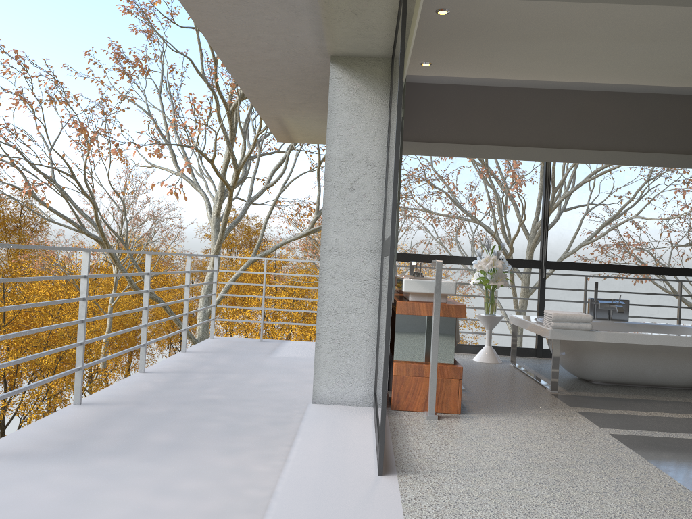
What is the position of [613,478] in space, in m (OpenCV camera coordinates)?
(1.25, 1.05, 2.80)

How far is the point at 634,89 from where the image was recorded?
6552 millimetres

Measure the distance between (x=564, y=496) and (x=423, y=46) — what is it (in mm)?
3717

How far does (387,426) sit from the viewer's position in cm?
349

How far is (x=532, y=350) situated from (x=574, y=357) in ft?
5.05

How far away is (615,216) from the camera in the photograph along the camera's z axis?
18178 mm

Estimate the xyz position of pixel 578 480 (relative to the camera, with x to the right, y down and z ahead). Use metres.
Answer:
(1.06, 1.04, 2.75)

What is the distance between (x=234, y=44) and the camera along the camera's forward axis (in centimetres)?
388

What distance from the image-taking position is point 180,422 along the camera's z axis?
335 cm

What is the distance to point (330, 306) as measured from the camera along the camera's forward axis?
13.0ft

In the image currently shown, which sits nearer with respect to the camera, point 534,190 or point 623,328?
point 623,328

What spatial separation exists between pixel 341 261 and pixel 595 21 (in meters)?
2.56

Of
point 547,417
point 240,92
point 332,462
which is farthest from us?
point 240,92

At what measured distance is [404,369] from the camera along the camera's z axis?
3.89 m

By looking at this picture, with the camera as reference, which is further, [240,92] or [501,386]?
[240,92]

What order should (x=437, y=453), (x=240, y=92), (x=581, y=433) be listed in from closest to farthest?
(x=437, y=453) < (x=581, y=433) < (x=240, y=92)

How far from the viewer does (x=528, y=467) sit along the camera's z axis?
290 cm

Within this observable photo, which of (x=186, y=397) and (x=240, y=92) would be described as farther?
(x=240, y=92)

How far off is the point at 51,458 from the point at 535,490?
7.02 ft

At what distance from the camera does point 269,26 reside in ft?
11.6

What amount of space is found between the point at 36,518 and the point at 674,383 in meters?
4.94

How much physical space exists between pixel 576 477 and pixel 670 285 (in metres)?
19.4

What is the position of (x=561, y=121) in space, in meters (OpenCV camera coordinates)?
(2.40, -1.47, 6.67)
